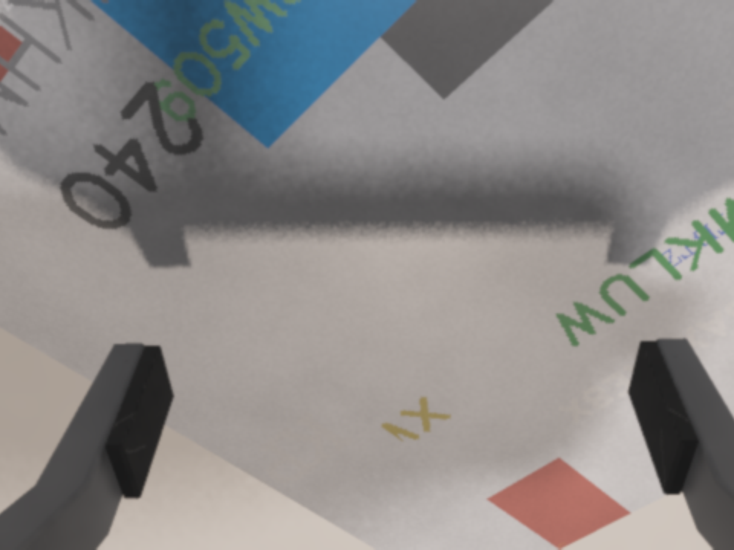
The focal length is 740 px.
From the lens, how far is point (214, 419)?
15.2 cm

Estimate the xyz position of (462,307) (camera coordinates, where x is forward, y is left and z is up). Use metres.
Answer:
(0.133, -0.017, -0.006)

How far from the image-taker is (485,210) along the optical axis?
121mm

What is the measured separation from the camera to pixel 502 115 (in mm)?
111

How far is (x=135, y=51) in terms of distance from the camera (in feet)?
0.352

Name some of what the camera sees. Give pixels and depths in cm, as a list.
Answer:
- book (413, 228): 12.3 cm

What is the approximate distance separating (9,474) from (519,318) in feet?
0.523

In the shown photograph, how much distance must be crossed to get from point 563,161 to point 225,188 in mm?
54

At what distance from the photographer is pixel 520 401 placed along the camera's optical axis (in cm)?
14.6

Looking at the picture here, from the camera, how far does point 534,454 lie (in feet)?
0.510

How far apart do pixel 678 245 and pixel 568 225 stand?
0.019 metres

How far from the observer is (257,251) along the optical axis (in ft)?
0.417

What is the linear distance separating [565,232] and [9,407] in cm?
15.3

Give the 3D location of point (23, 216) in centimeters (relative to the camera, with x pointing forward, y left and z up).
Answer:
(12.5, 5.7, 1.0)

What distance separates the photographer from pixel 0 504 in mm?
223
